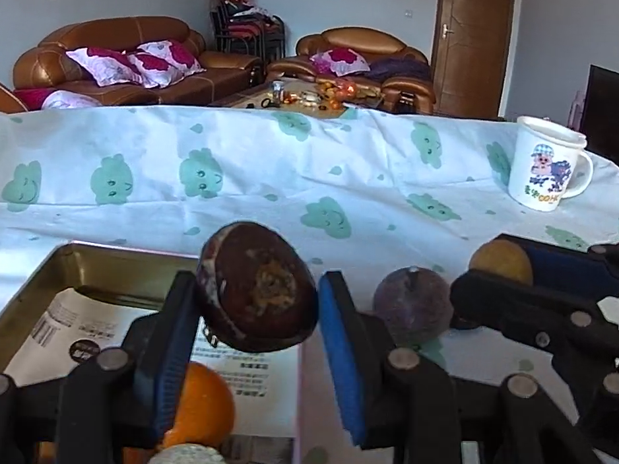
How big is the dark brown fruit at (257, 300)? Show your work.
Physical size ≈ 3.9 cm
Opposite edges: (246, 221), (265, 353)
Apparent size = √((265 - 246)² + (353 - 221)²) = 133 px
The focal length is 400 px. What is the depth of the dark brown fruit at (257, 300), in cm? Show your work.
Distance from the camera = focal length · physical size / apparent size = 400 · 3.9 / 133 = 11.7 cm
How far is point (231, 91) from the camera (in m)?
3.177
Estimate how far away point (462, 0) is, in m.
3.641
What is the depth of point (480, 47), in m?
3.748
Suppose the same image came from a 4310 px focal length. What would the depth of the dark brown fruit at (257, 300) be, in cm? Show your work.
Distance from the camera = focal length · physical size / apparent size = 4310 · 3.9 / 133 = 126.4 cm
